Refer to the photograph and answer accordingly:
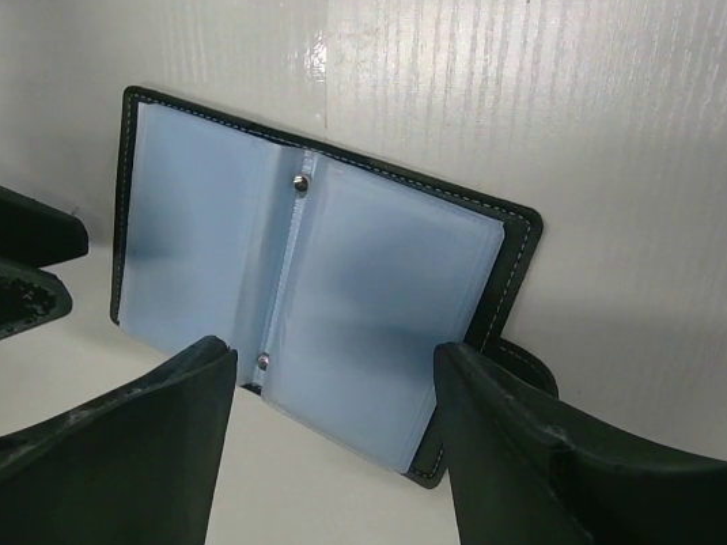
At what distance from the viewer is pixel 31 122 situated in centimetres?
23.2

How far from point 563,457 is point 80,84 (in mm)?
228

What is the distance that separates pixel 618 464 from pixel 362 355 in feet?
0.441

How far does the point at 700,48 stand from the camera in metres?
0.137

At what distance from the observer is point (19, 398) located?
0.933 ft

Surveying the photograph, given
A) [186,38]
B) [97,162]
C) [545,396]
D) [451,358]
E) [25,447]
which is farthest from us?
[97,162]

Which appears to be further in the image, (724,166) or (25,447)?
(724,166)

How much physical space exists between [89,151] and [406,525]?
0.661ft

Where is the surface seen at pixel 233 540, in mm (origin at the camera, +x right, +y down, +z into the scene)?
(-61, 126, 244)

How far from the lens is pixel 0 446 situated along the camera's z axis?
72 mm

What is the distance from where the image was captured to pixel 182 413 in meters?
0.101

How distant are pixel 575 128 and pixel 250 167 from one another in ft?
0.344

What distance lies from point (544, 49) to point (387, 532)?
0.179 m

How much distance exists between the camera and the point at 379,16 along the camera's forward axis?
16.5cm

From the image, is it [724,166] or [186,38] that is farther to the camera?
[186,38]

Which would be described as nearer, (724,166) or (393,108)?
(724,166)

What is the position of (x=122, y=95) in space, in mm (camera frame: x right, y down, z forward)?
(-95, -70, 208)

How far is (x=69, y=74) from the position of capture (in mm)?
217

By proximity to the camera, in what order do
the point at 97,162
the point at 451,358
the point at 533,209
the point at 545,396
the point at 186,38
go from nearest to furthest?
the point at 545,396 → the point at 451,358 → the point at 533,209 → the point at 186,38 → the point at 97,162

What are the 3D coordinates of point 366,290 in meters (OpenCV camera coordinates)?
(0.001, 0.006, 0.181)

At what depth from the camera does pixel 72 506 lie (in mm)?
59

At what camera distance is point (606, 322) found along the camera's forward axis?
16.0 cm

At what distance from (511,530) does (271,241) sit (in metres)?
0.131
